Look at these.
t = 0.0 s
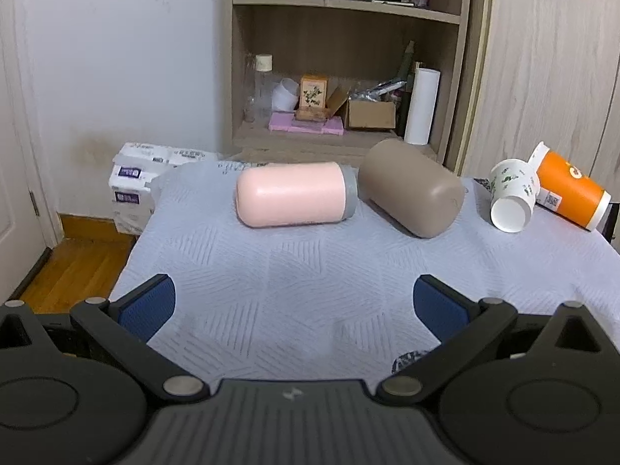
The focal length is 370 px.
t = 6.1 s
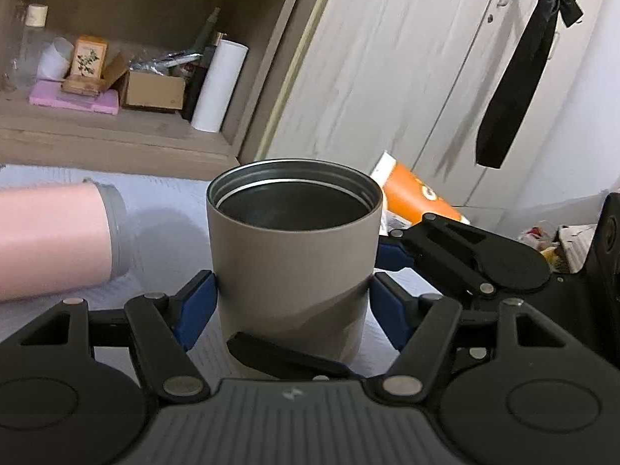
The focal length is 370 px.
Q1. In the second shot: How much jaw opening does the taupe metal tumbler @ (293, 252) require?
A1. 6.1 cm.

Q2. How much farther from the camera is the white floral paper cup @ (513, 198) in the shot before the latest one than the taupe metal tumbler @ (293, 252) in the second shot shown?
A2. 24.8 cm.

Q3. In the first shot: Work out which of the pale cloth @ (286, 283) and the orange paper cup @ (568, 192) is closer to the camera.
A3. The pale cloth.

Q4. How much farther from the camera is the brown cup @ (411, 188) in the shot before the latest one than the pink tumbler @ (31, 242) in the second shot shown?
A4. 20.2 cm.

